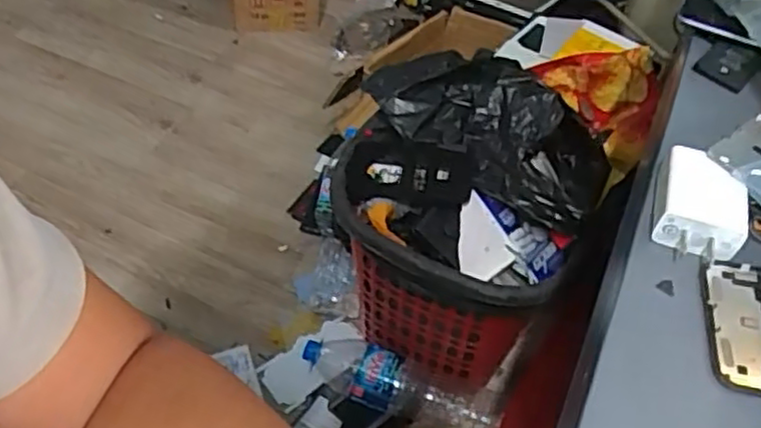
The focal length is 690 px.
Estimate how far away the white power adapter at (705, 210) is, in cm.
35.7
